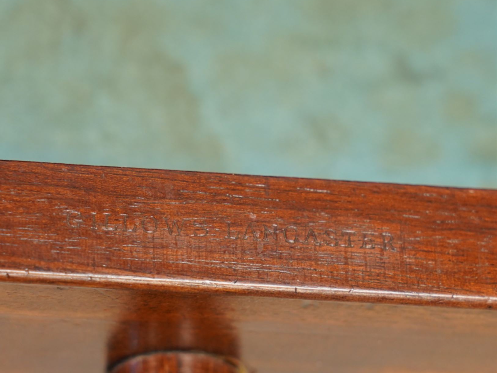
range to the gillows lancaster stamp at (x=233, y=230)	18.9cm
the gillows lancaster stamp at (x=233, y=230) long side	5.2cm
